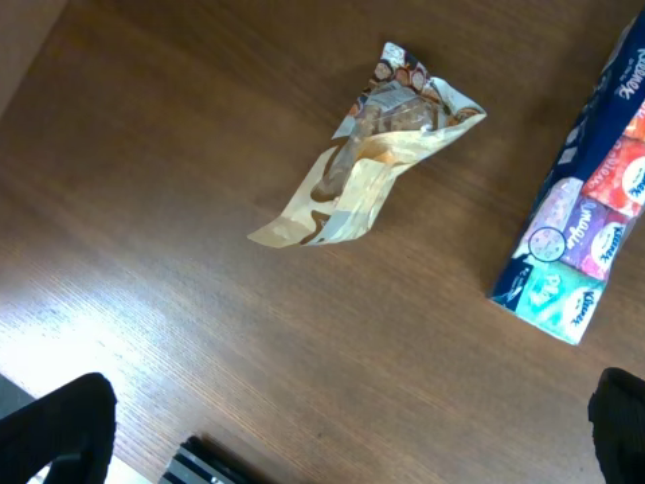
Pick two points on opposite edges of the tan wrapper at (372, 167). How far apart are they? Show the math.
Real size ~ 16.7 cm
Endpoints: (317, 244), (437, 78)
Size in pixels = sqrt((437 - 317)**2 + (244 - 78)**2) = 205 px
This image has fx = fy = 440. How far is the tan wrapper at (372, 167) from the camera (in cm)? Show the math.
Distance from the camera = focal length * real size / size in pixels = 440 * 16.7 / 205 = 35.8 cm
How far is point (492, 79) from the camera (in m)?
0.403
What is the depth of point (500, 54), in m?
0.403
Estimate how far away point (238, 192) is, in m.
0.424
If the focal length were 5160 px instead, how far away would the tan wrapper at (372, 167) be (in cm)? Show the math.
Distance from the camera = focal length * real size / size in pixels = 5160 * 16.7 / 205 = 420.4 cm
